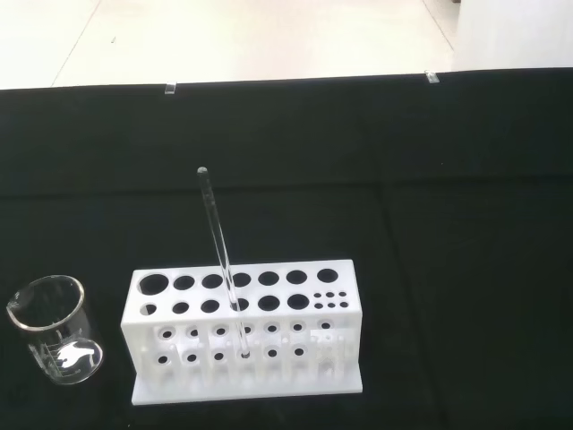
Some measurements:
Estimate the camera's range to pixel (170,98). (Unit: centimeters) Roughly is fine. Spell it out.
Answer: one hundred three centimetres
Estimate the camera's range to pixel (171,241). (Unit: centimeters) Roughly is fine. Spell it out.
Answer: seventy-three centimetres
Estimate the camera's range to pixel (48,92). (Unit: centimeters) Roughly is fine. Spell it out.
Answer: one hundred five centimetres
Estimate the camera's range to pixel (312,148). (Unit: centimeters) Roughly is fine. Spell it out.
Answer: ninety centimetres
